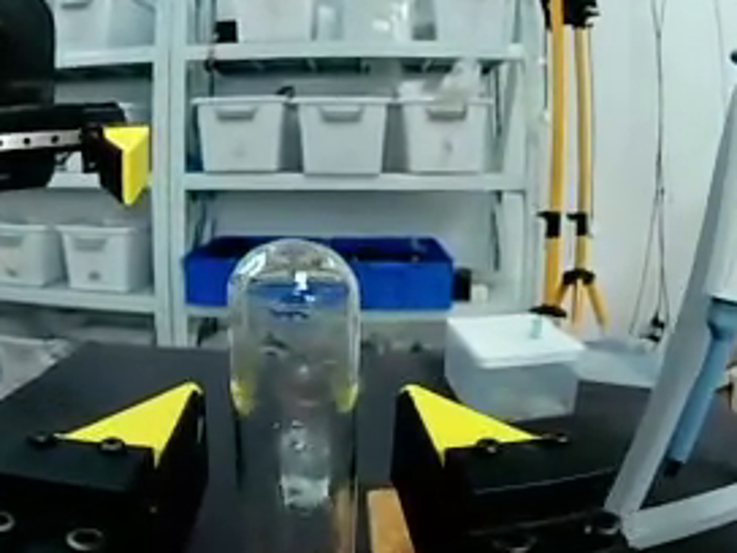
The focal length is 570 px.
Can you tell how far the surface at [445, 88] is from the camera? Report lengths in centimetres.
156.2 centimetres.
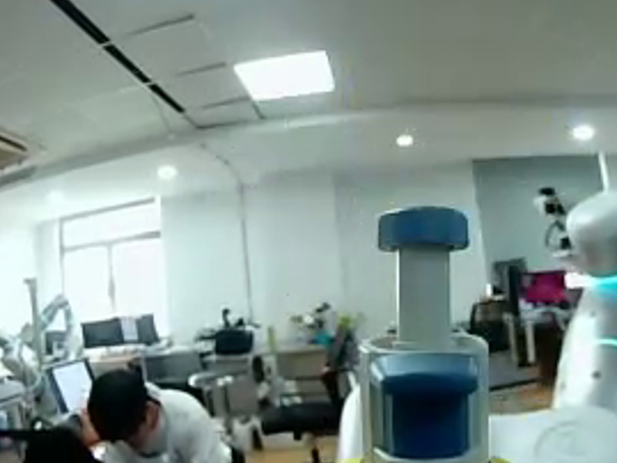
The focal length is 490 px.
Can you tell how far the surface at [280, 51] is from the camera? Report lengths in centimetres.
285.8 centimetres.
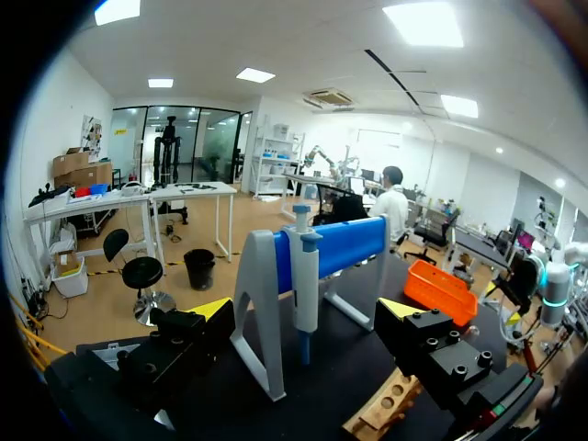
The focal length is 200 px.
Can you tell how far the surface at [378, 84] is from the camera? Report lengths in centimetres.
230.5 centimetres.
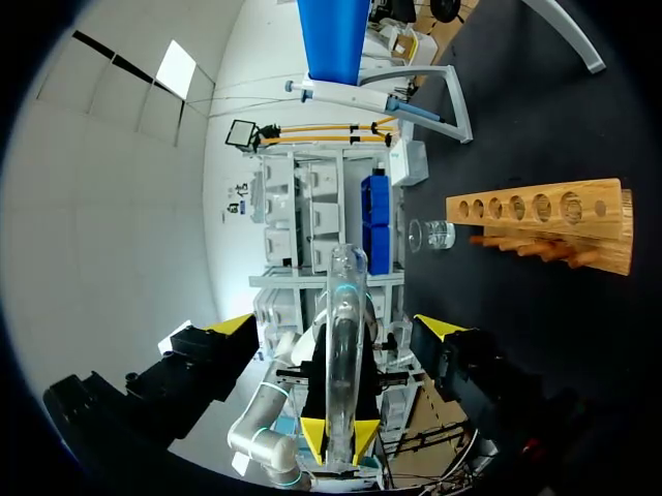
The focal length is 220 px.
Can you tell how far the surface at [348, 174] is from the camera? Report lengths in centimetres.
229.6 centimetres.
